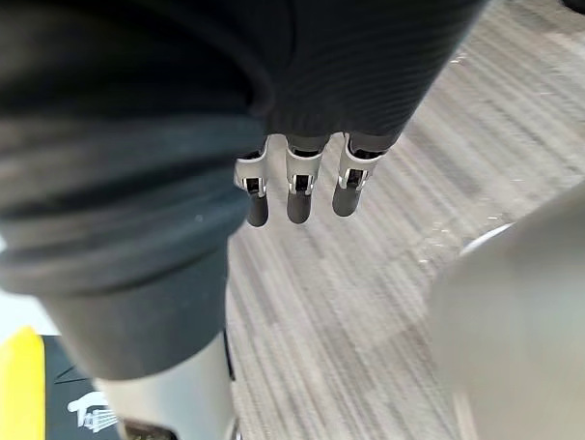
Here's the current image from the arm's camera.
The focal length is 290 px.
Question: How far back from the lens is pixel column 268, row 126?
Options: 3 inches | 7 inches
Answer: 3 inches

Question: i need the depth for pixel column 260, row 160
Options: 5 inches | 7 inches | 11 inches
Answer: 5 inches

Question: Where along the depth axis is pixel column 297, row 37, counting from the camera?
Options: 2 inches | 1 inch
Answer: 2 inches

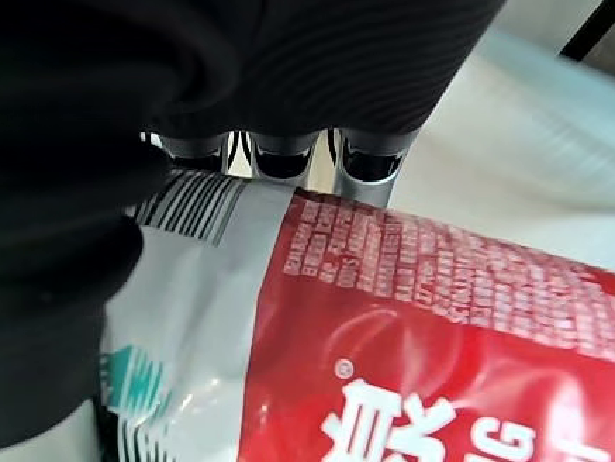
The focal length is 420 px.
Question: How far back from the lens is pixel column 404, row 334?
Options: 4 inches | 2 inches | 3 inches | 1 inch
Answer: 3 inches

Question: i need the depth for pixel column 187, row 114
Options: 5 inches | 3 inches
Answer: 3 inches

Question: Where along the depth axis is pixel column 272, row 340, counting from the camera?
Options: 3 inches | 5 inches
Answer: 3 inches

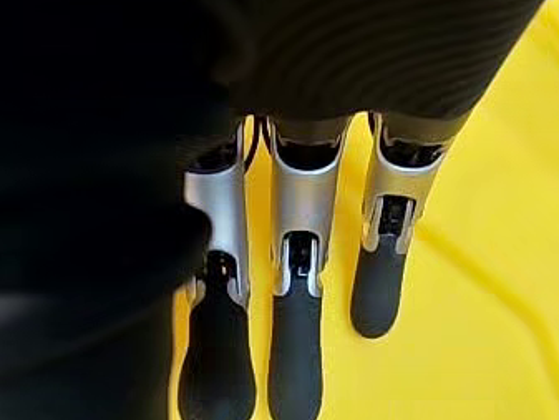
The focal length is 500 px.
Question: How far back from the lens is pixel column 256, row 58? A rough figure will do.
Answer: 3 inches.

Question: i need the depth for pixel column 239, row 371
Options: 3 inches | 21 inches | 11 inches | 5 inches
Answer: 5 inches

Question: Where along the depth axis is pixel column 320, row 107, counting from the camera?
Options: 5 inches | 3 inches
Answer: 3 inches

